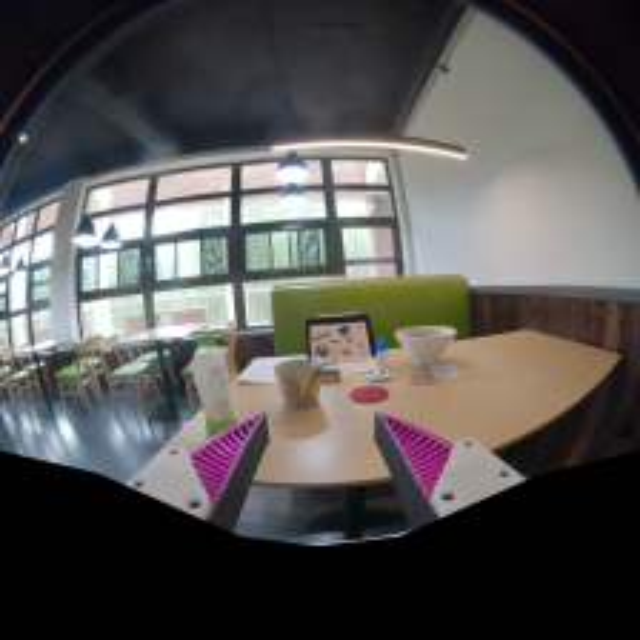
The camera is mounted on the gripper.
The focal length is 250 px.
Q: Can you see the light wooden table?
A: yes
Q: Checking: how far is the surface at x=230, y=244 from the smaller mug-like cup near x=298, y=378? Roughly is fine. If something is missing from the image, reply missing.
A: ~3.2 meters
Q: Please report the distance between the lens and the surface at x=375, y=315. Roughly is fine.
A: ~1.5 meters
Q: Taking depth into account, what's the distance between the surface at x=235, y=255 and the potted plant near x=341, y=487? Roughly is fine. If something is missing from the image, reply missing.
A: missing
